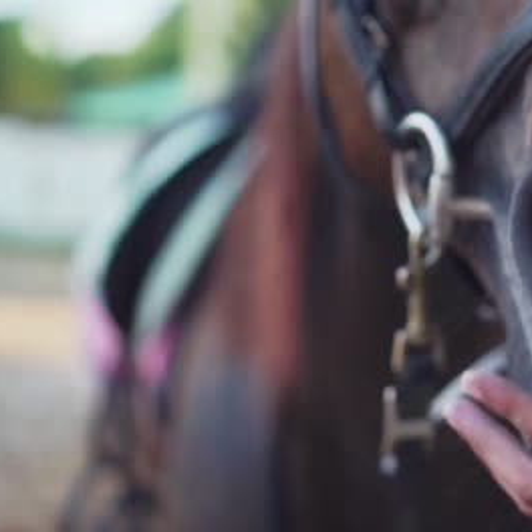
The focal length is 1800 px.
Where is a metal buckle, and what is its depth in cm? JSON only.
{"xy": [436, 190], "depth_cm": 91.5}
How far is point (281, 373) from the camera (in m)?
1.14
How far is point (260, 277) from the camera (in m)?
1.16
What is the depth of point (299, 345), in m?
1.14
